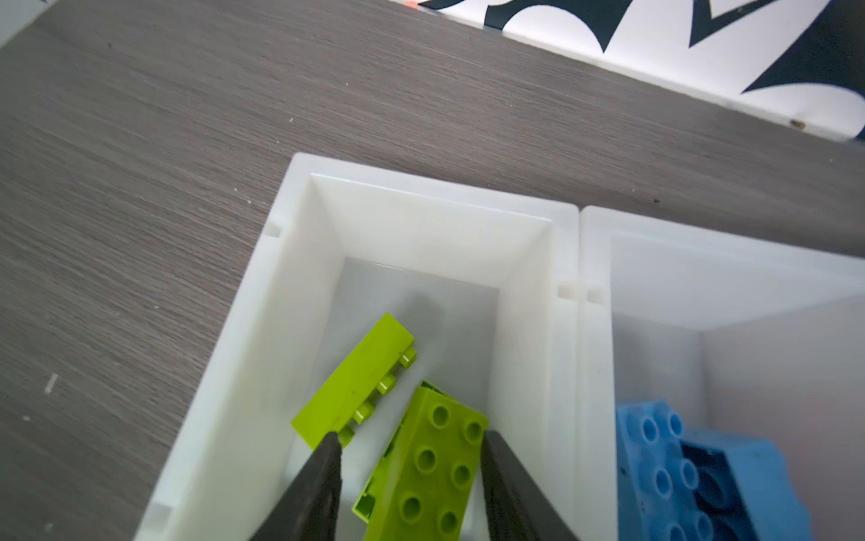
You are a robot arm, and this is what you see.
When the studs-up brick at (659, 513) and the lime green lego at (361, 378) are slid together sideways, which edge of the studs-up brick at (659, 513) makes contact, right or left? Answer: left
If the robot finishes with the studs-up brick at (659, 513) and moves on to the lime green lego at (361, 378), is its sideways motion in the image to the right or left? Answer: left
